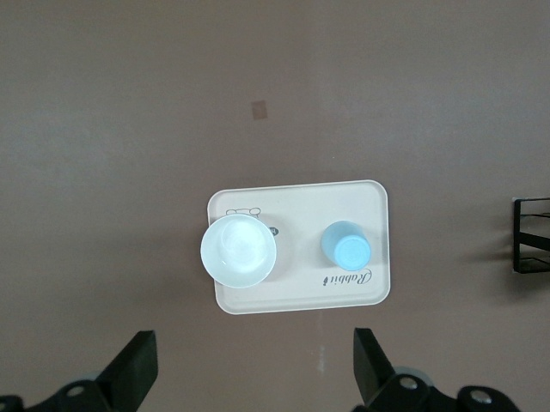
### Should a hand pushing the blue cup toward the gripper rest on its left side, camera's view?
no

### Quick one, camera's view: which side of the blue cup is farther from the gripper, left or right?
right

